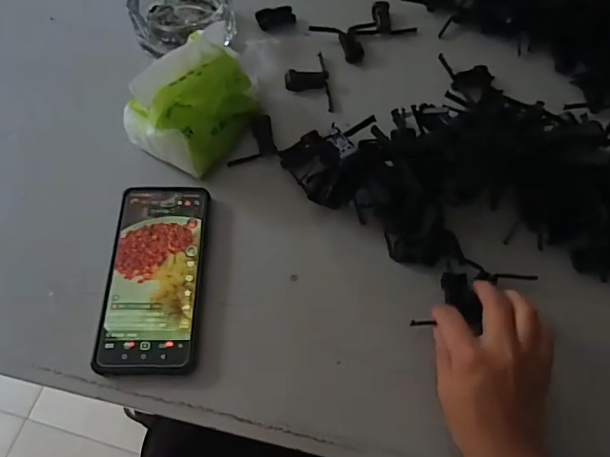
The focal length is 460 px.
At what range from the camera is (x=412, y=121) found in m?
0.474

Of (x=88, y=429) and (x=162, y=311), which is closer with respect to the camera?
(x=162, y=311)

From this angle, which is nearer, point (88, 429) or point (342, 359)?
point (342, 359)

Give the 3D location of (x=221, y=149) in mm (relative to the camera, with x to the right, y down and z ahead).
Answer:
(-83, -79, 463)

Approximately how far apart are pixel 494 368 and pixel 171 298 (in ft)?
0.846

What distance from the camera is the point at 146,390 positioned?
36.9cm

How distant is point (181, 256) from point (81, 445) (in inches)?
25.27

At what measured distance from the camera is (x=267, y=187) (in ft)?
1.502

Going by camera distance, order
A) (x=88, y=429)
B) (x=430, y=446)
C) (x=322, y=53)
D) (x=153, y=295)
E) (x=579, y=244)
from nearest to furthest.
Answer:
(x=430, y=446), (x=153, y=295), (x=579, y=244), (x=322, y=53), (x=88, y=429)

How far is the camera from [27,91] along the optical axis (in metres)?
0.511

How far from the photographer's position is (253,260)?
1.385 ft

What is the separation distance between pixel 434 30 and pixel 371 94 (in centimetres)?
13.8

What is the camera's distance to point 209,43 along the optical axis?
437 millimetres

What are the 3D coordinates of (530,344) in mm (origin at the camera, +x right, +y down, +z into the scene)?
(166, 86, 342)

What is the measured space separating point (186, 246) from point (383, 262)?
181 mm

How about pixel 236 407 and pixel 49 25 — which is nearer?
pixel 236 407

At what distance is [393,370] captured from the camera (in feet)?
1.253

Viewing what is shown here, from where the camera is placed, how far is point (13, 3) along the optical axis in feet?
1.796

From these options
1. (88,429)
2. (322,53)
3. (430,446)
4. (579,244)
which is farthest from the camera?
(88,429)

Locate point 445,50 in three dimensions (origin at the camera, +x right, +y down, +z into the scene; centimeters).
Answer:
(17.0, -21.5, 55.9)

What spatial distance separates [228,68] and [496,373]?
1.146ft

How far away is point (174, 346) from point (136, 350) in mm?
30

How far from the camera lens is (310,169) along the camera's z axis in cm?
46.4
